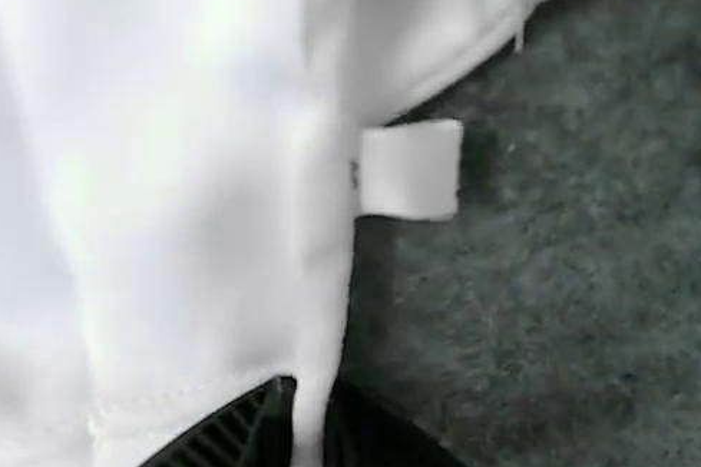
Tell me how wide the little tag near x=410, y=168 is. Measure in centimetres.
1.7cm
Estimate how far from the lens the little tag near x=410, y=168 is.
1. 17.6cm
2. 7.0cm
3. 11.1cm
3
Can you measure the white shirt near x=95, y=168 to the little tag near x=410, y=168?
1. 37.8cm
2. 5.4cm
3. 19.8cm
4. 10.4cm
2
